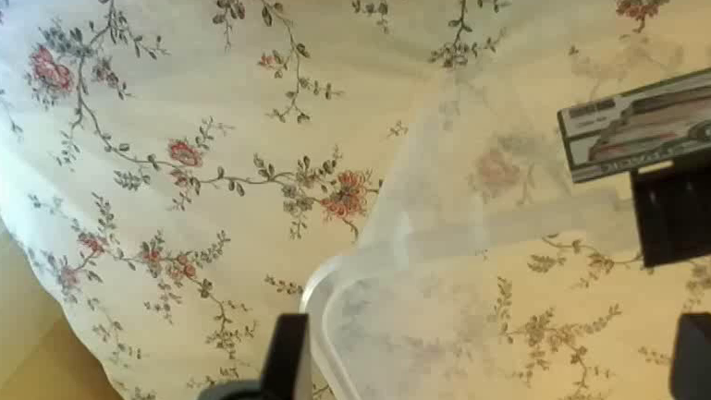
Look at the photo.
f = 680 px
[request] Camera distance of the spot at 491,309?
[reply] 59.4 centimetres
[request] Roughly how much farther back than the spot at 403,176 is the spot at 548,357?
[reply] 9.5 centimetres
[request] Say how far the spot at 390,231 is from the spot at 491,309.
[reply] 12.4 centimetres
